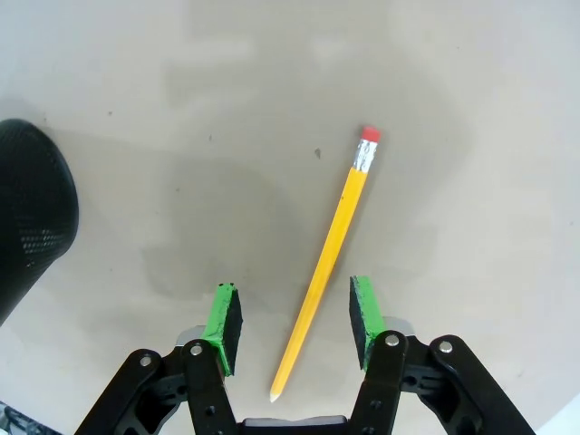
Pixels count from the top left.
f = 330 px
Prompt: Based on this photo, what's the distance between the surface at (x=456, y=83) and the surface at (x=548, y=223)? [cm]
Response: 10.7 cm

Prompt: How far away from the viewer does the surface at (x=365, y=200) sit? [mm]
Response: 141 mm

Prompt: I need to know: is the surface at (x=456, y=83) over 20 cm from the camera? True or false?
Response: false

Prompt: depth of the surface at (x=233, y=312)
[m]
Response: 0.129 m

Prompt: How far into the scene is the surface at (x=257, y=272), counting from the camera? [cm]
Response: 15.7 cm

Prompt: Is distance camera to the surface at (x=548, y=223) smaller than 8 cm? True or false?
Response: false

